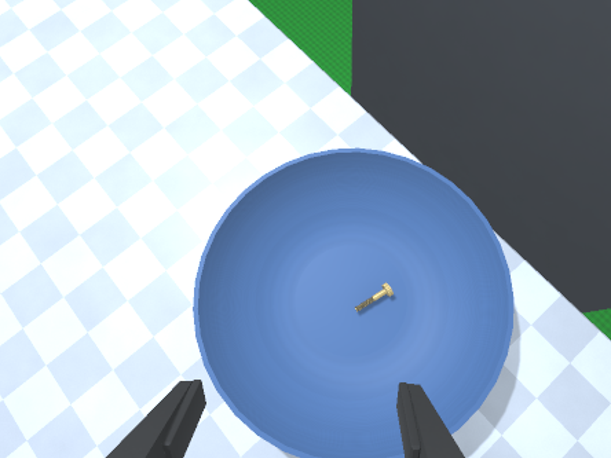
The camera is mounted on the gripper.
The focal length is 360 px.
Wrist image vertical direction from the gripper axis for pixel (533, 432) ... down
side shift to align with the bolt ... right by 3cm
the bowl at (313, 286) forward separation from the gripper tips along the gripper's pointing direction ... 15cm
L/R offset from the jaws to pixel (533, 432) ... right by 13cm
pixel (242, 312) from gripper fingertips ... 15cm
